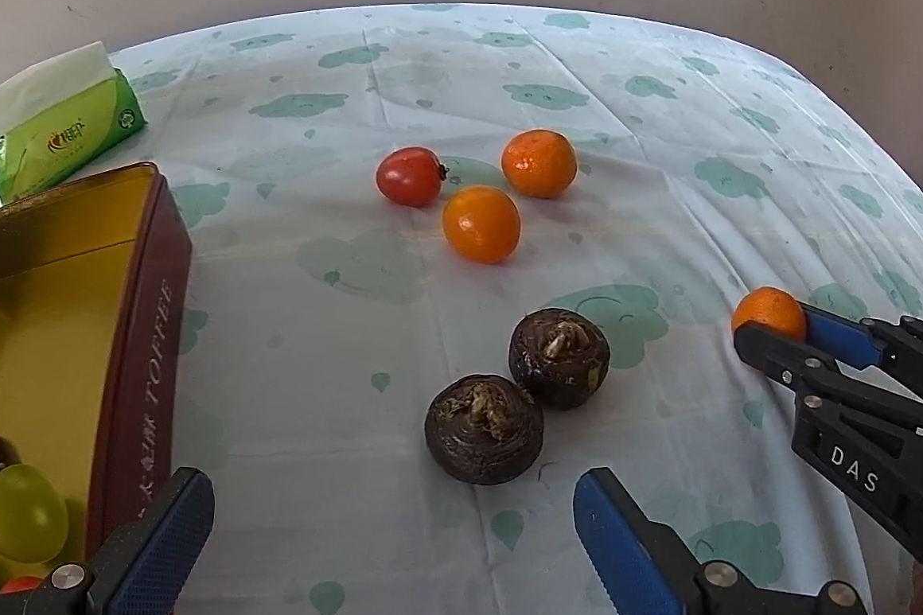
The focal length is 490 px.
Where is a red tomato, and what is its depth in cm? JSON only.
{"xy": [411, 176], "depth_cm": 23.4}
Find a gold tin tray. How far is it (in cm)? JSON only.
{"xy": [36, 319], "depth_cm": 21.5}
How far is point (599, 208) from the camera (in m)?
0.250
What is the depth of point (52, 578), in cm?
6.3
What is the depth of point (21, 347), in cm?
20.5
